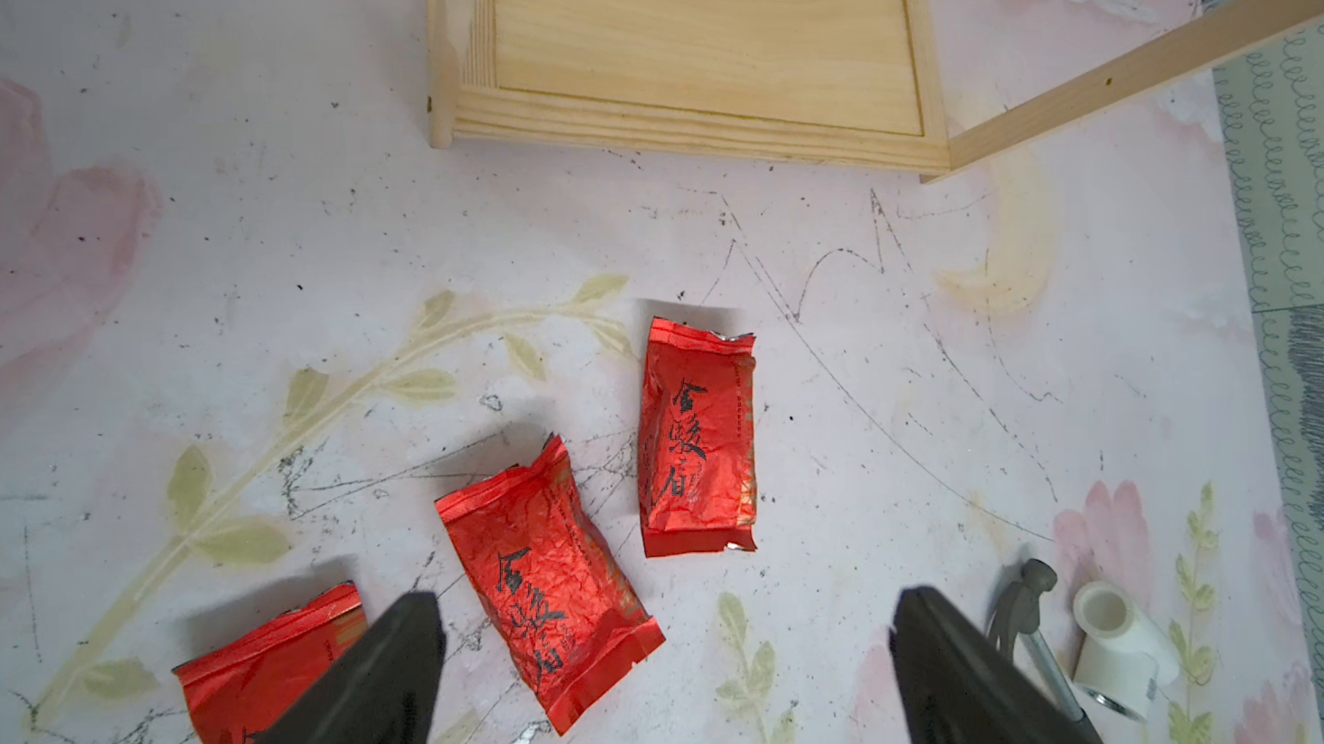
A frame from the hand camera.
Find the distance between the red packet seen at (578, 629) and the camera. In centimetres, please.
22.8 centimetres.
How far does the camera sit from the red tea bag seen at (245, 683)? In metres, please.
0.197 metres.
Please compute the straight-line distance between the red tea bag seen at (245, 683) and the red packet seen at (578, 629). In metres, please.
0.113 metres.
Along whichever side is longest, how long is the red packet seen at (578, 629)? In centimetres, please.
9.4 centimetres.
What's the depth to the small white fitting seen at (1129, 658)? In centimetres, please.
34.8 centimetres.
